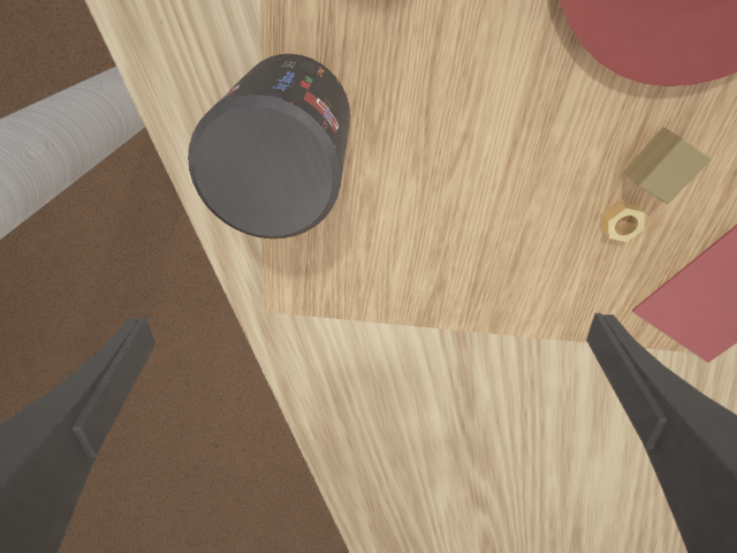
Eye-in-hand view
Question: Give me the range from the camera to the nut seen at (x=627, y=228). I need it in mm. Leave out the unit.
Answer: 366

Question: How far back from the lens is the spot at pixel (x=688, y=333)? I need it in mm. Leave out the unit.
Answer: 428

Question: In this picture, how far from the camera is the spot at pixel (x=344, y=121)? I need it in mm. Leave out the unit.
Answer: 283

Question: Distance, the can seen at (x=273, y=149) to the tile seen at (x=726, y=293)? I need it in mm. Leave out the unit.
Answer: 394

